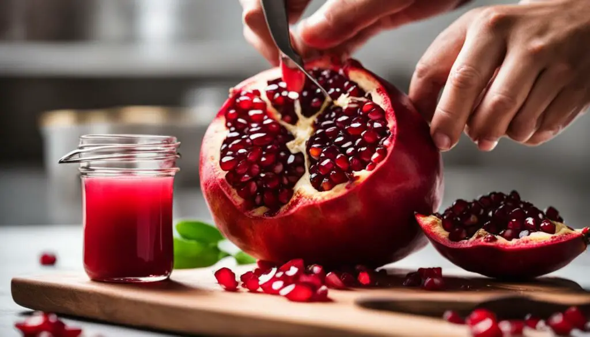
A string stretched from the glass jar located at (x=127, y=205) to the cut open pomegranate located at (x=320, y=169) would measure 97 mm.
The depth at the cut open pomegranate located at (x=320, y=169) is 551 mm.
The distance from the camera to the glass jar is 529 mm.
The longest measurement of the pomegranate seed located at (x=297, y=292) is around 15 mm.
The width across the glass jar works out to 43 mm.
Width-wise, the cut open pomegranate located at (x=320, y=169) comes in at 122 mm.
The real width of the pomegranate seed located at (x=297, y=292) is roughly 8 mm.
The actual length of the glass jar is close to 70 mm.
